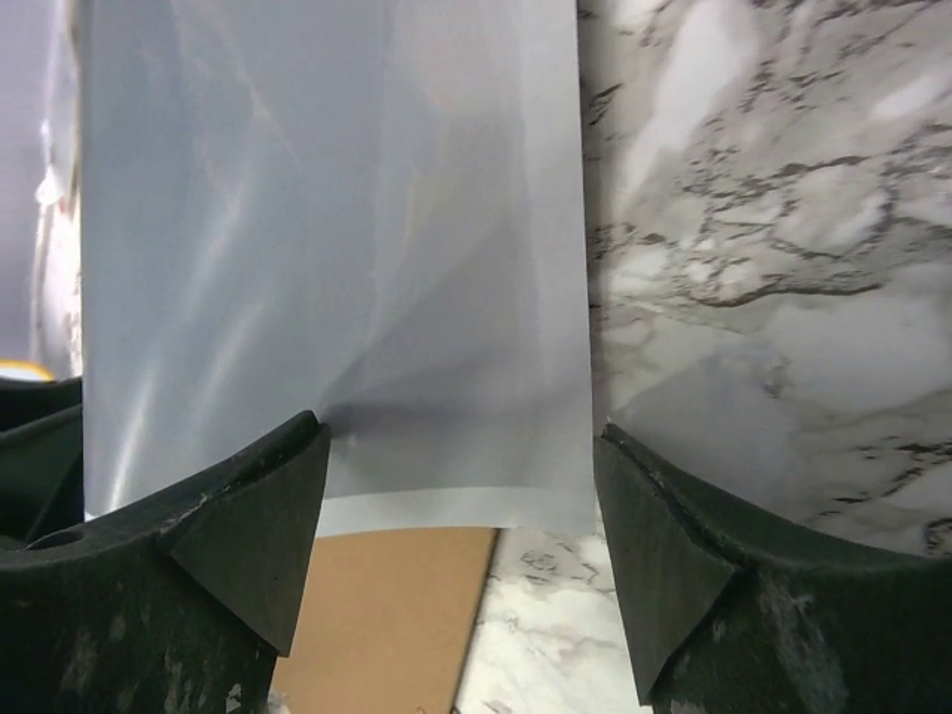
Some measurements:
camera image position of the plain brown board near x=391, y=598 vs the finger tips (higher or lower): lower
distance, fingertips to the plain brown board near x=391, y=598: 12.8 centimeters
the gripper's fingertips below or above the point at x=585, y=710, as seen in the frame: above
